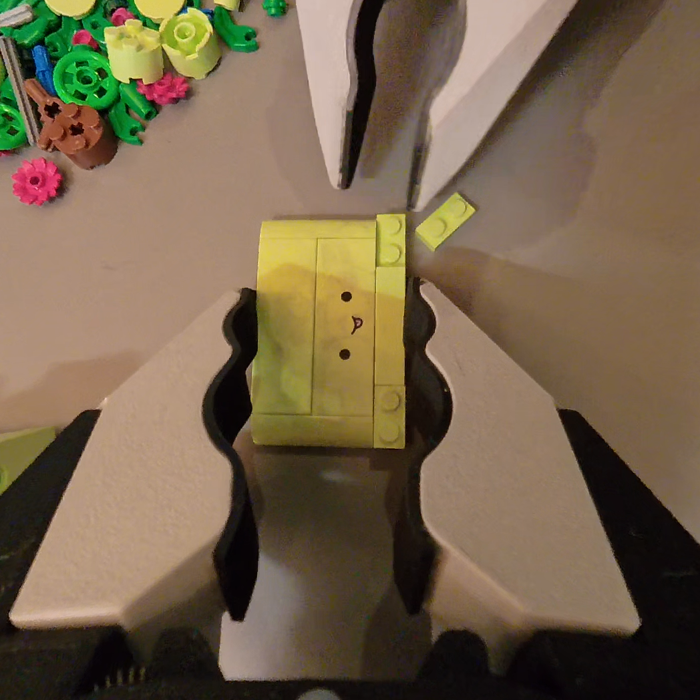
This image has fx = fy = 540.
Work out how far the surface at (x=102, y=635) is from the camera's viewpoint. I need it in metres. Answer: Approximately 0.060 metres.
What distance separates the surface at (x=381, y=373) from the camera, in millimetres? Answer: Approximately 141 millimetres.
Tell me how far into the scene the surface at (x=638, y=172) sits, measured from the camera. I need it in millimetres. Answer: Approximately 156 millimetres.
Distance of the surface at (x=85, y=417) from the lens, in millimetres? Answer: Approximately 91 millimetres.
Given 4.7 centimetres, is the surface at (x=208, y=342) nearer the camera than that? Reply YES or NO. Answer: NO.
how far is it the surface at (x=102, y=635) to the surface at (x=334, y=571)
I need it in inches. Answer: Approximately 3.5 inches.
